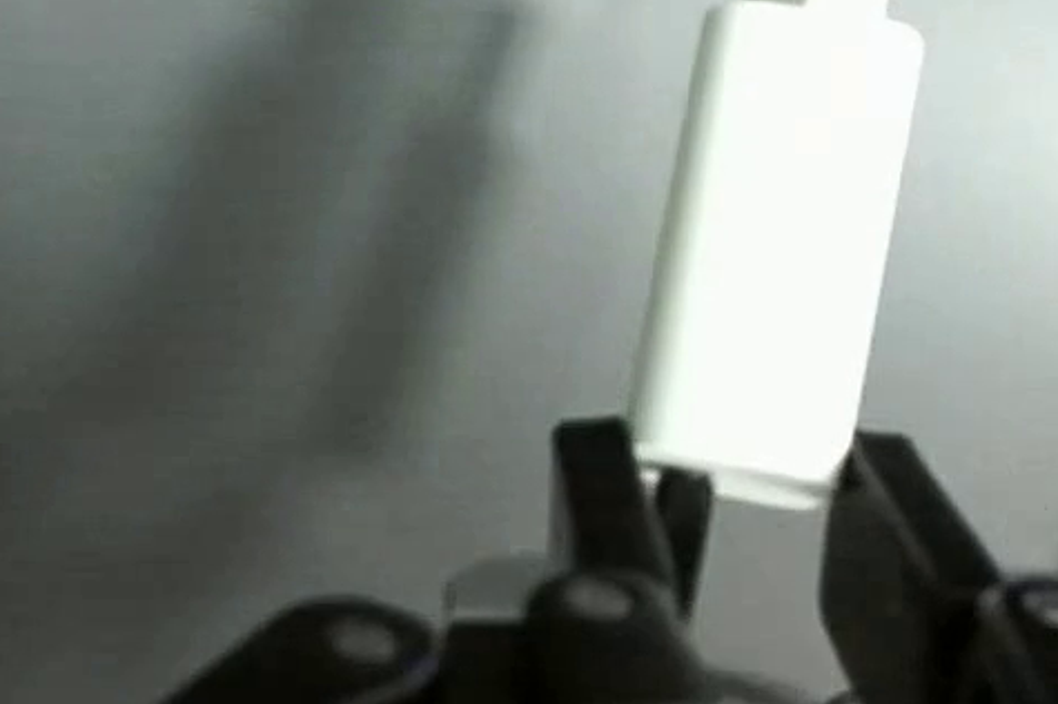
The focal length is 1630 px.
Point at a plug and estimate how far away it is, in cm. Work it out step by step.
Position in the image: (785, 239)
Opposite edges: (691, 89), (909, 131)
Size in the image = √((909 - 691)² + (131 - 89)²) = 222 px
Physical size ≈ 2.4 cm
Depth = focal length × physical size / size in the image = 1630 × 2.4 / 222 = 17.6 cm
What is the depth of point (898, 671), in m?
0.144
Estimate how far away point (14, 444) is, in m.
0.210
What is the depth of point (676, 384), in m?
0.169
